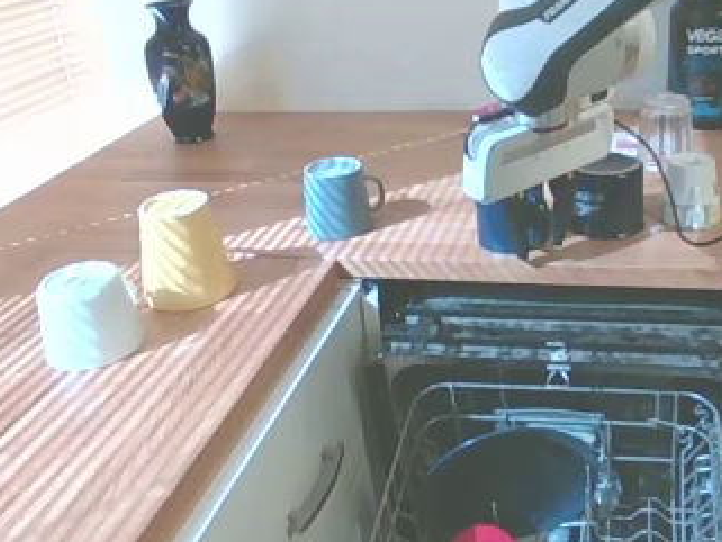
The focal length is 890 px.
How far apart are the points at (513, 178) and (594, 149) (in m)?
0.12
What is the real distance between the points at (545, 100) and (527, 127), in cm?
15.7
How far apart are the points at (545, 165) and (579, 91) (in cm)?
18.2
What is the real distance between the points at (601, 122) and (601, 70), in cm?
20.5
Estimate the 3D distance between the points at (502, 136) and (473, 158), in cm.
3.9
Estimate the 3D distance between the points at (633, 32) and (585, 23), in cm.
11.4
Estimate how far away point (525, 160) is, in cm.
97.0
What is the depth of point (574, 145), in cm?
100.7
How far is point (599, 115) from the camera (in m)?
1.01
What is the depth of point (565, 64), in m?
0.77
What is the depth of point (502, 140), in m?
0.94
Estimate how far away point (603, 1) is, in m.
0.71
